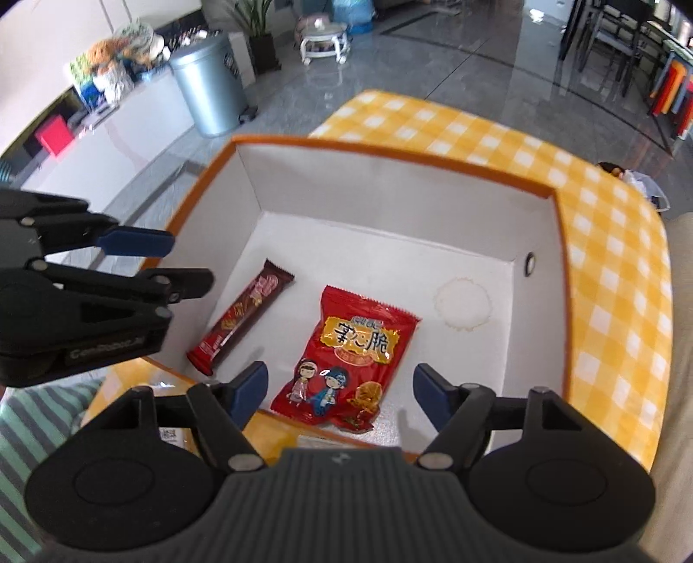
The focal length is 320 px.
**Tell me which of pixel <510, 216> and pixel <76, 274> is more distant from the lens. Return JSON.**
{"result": "pixel <510, 216>"}

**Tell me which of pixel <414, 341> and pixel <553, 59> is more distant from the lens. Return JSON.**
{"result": "pixel <553, 59>"}

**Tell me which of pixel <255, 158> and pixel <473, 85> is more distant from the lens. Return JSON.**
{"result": "pixel <473, 85>"}

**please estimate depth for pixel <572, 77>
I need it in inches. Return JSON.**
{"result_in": 55.1}

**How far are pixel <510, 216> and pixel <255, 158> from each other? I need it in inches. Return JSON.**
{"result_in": 9.3}

